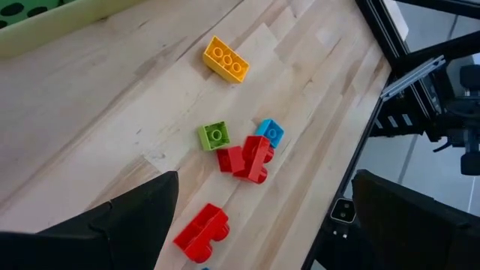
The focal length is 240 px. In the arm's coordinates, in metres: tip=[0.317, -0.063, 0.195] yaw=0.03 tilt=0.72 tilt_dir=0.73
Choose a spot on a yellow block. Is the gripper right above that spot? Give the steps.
Yellow block: pixel (222, 60)
Going straight down, the gripper lands at: (151, 167)
Gap right in the image ≈ 0.079 m
Gap up in the image ≈ 0.139 m
Image right, in the arm's axes = (cos(yaw), sin(yaw)) = (cos(0.03), sin(0.03)) = (1.000, 0.030)
Image up, in the arm's axes = (-sin(yaw), cos(yaw)) = (-0.030, 1.000)
Move = gap right · image right + gap up · image up = 0.079 · (1.000, 0.030) + 0.139 · (-0.030, 1.000) = (0.075, 0.141) m
Goal = tip + move = (0.317, -0.063) + (0.075, 0.141) = (0.392, 0.078) m
Length of the move = √(0.075² + 0.141²) = 0.160 m
Lined up (within 0.02 m)? 0.160 ≥ 0.02, so no
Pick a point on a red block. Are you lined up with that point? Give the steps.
Red block: pixel (207, 228)
Going straight down, the gripper lands at: (151, 167)
Gap right in the image ≈ 0.056 m
Gap up in the image ≈ -0.071 m
Image right, in the arm's axes = (cos(yaw), sin(yaw)) = (cos(0.03), sin(0.03)) = (1.000, 0.030)
Image up, in the arm's axes = (-sin(yaw), cos(yaw)) = (-0.030, 1.000)
Move = gap right · image right + gap up · image up = 0.056 · (1.000, 0.030) + (-0.071) · (-0.030, 1.000) = (0.058, -0.069) m
Goal = tip + move = (0.317, -0.063) + (0.058, -0.069) = (0.375, -0.132) m
Length of the move = √(0.058² + (-0.069)²) = 0.090 m
Lined up (within 0.02 m)? 0.090 ≥ 0.02, so no
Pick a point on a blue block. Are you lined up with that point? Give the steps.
Blue block: pixel (268, 130)
Going straight down, the gripper lands at: (151, 167)
Gap right in the image ≈ 0.158 m
Gap up in the image ≈ 0.051 m
Image right, in the arm's axes = (cos(yaw), sin(yaw)) = (cos(0.03), sin(0.03)) = (1.000, 0.030)
Image up, in the arm's axes = (-sin(yaw), cos(yaw)) = (-0.030, 1.000)
Move = gap right · image right + gap up · image up = 0.158 · (1.000, 0.030) + 0.051 · (-0.030, 1.000) = (0.156, 0.056) m
Goal = tip + move = (0.317, -0.063) + (0.156, 0.056) = (0.473, -0.007) m
Length of the move = √(0.156² + 0.056²) = 0.166 m
Lined up (within 0.02 m)? 0.166 ≥ 0.02, so no
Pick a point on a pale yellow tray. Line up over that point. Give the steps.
Pale yellow tray: pixel (24, 36)
Going straight down, the gripper lands at: (151, 167)
Gap right in the image ≈ -0.117 m
Gap up in the image ≈ 0.116 m
Image right, in the arm's axes = (cos(yaw), sin(yaw)) = (cos(0.03), sin(0.03)) = (1.000, 0.030)
Image up, in the arm's axes = (-sin(yaw), cos(yaw)) = (-0.030, 1.000)
Move = gap right · image right + gap up · image up = -0.117 · (1.000, 0.030) + 0.116 · (-0.030, 1.000) = (-0.120, 0.112) m
Goal = tip + move = (0.317, -0.063) + (-0.120, 0.112) = (0.197, 0.049) m
Length of the move = √((-0.120)² + 0.112²) = 0.164 m
Lined up before moving (within 0.02 m)? 0.164 ≥ 0.02, so no
